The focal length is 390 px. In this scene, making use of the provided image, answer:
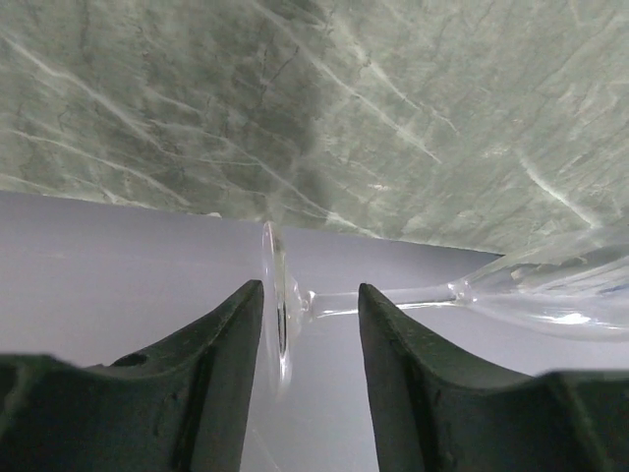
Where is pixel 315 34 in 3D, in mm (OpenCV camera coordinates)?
(1, -47, 89)

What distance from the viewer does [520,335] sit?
24.8 centimetres

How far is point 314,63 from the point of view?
0.314 feet

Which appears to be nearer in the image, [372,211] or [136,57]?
[136,57]

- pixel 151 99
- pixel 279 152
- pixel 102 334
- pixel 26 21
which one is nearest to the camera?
pixel 26 21

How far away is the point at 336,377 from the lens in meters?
0.186

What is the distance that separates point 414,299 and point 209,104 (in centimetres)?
17.2

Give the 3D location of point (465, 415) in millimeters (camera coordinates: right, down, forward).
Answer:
(20, 23, 49)

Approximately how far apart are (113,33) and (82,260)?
111 mm

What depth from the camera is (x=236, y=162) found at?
12.6 centimetres

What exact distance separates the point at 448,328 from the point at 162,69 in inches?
8.04

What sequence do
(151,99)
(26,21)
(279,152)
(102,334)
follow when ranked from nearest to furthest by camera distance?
1. (26,21)
2. (151,99)
3. (279,152)
4. (102,334)

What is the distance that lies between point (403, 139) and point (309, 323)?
10.9 cm

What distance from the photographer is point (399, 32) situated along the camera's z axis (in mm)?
91

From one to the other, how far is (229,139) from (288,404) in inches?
4.64

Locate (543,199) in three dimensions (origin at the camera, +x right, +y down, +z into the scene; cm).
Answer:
(9.9, -1.7, 16.5)

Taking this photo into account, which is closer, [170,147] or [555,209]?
[170,147]

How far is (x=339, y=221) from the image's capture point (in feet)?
0.544

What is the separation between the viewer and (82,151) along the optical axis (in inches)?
4.53

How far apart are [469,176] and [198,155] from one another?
0.098 meters

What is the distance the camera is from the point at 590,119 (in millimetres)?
123

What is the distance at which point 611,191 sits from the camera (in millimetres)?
165

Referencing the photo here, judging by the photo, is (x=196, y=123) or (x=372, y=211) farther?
(x=372, y=211)
